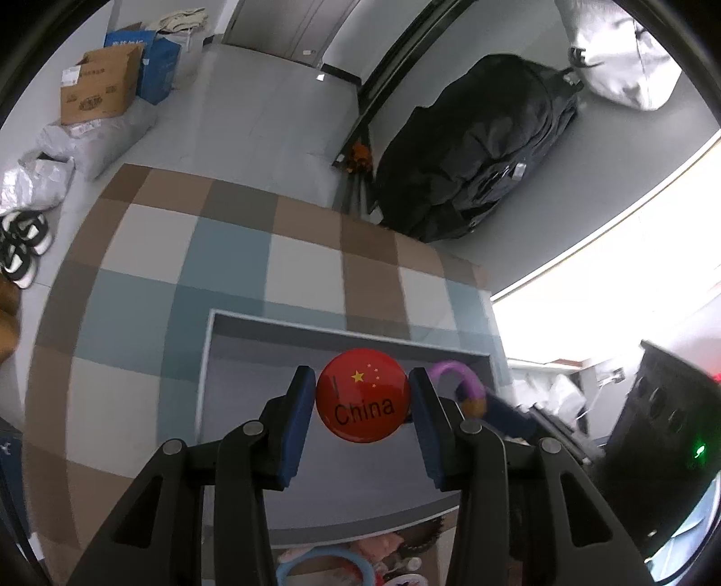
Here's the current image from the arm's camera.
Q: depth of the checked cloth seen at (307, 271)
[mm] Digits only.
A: 216
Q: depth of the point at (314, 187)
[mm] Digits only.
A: 925
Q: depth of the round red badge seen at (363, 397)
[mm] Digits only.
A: 112
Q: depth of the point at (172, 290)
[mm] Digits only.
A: 152
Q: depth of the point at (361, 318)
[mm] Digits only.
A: 224
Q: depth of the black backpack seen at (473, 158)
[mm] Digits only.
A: 362
